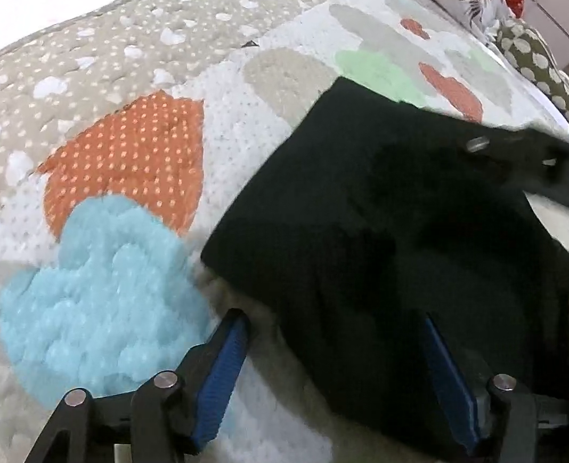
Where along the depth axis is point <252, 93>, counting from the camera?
around 18.1 centimetres
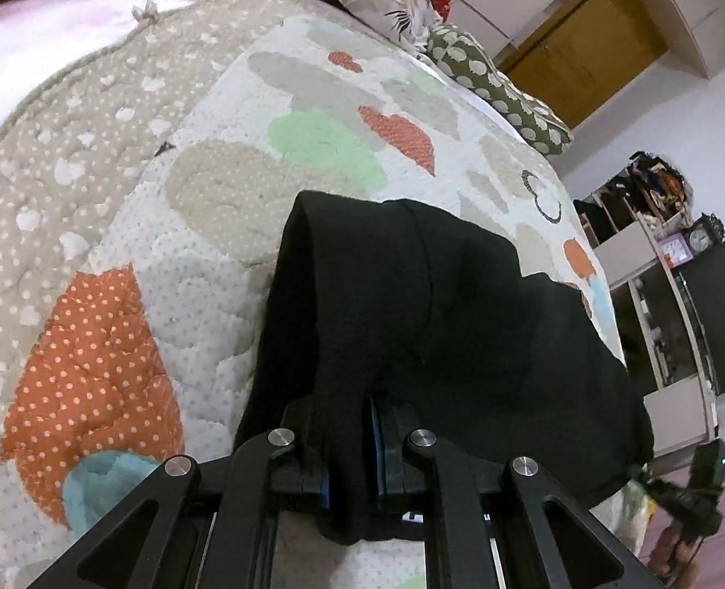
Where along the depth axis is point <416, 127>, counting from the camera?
around 32.6 centimetres
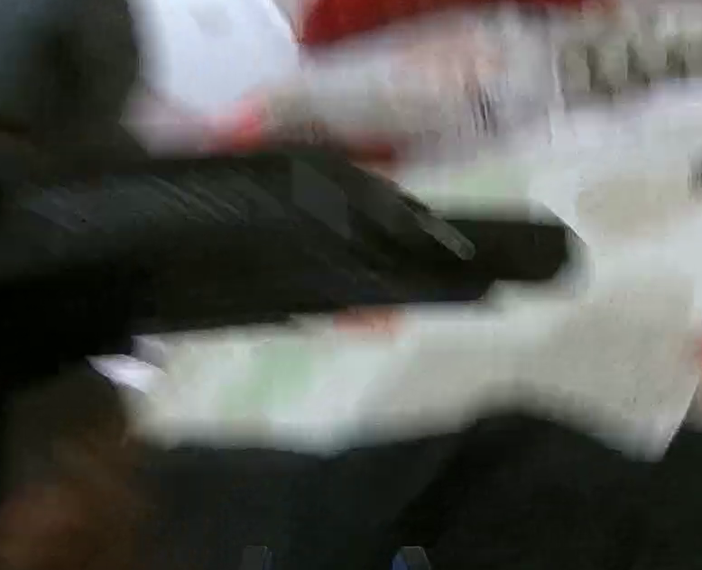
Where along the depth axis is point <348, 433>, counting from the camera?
around 31.8 centimetres
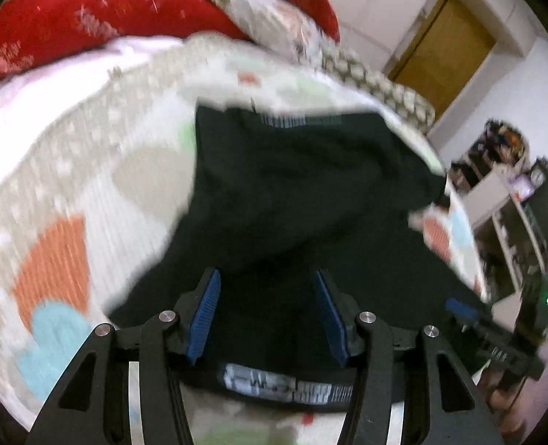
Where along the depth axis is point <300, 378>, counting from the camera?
around 11.4 centimetres
